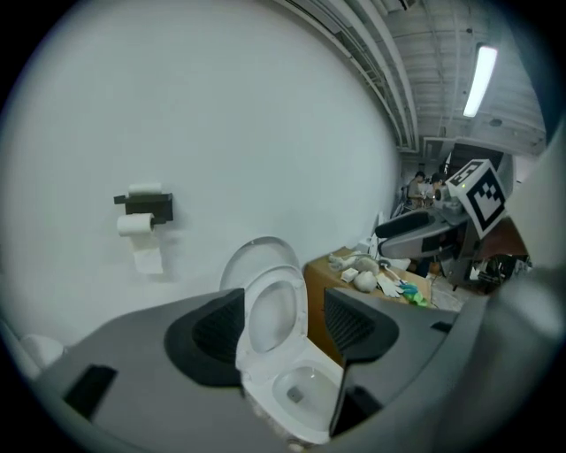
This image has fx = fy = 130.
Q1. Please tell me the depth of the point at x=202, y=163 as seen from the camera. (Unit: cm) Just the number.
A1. 40.2

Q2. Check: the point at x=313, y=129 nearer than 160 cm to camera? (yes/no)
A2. Yes.

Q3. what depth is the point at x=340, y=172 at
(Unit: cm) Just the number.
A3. 90.9

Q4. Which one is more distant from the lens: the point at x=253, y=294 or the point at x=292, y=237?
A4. point at x=292, y=237

